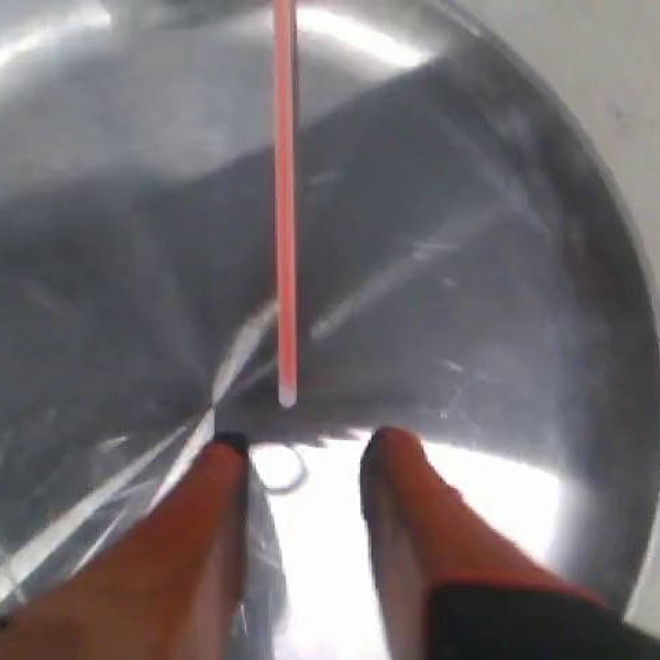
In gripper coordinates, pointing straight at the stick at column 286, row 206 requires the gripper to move up.
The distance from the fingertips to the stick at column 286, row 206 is 93mm.
